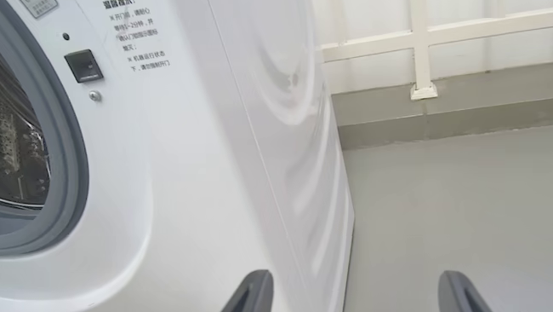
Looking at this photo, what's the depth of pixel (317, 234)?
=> 0.52 m.
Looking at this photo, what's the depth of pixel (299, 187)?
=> 0.47 m.
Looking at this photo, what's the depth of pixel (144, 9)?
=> 0.29 m.
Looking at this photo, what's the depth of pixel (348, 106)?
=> 1.14 m.
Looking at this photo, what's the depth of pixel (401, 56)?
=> 1.12 m.
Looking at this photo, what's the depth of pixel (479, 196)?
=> 0.78 m.
